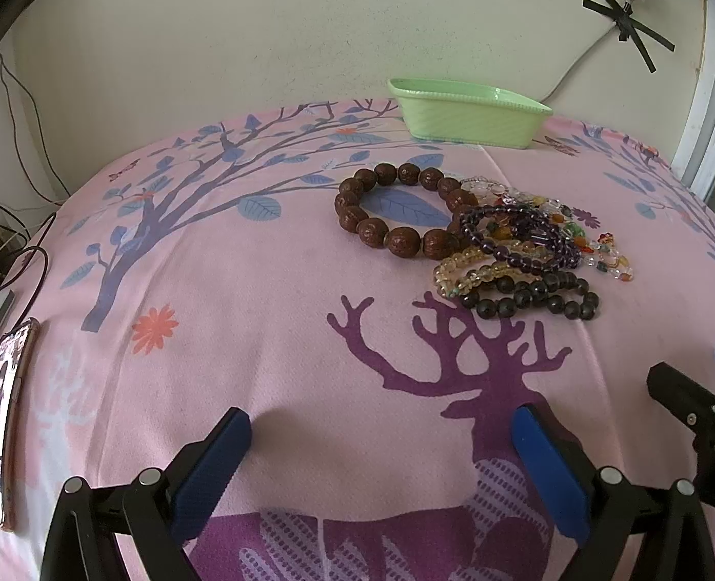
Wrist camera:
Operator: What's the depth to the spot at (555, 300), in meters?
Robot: 0.132 m.
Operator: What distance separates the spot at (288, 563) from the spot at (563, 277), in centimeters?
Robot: 17.6 cm.
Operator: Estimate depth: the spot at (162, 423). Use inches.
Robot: 4.3 in.
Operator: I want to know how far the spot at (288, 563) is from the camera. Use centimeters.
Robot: 7.4 cm.
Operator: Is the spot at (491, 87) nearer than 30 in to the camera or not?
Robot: Yep.
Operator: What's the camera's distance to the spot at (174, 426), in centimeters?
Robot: 10.9 cm.
